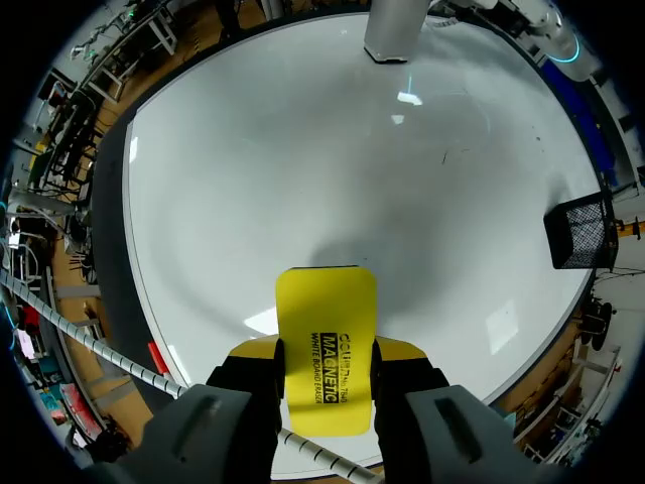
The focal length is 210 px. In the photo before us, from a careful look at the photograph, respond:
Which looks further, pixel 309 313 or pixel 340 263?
pixel 340 263

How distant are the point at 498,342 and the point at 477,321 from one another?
0.153 ft

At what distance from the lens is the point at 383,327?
0.154m

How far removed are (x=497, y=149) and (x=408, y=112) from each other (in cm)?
11.3

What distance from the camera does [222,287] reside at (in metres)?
0.160

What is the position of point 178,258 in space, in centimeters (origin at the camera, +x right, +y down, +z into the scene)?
(-14.0, 1.1, 16.4)

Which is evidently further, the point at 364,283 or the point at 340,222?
the point at 340,222

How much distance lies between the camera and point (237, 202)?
16.6cm

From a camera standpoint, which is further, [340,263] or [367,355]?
[340,263]

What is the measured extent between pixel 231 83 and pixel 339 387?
0.309 meters

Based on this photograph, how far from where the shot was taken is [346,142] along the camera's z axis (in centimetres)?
16.7

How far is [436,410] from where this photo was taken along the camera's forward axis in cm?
4.1

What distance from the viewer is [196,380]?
0.153 meters

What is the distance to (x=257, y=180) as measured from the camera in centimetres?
16.7

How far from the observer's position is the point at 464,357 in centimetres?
14.8

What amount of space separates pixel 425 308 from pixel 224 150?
228mm

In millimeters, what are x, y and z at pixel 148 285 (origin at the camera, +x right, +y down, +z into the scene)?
(-189, 41, 162)
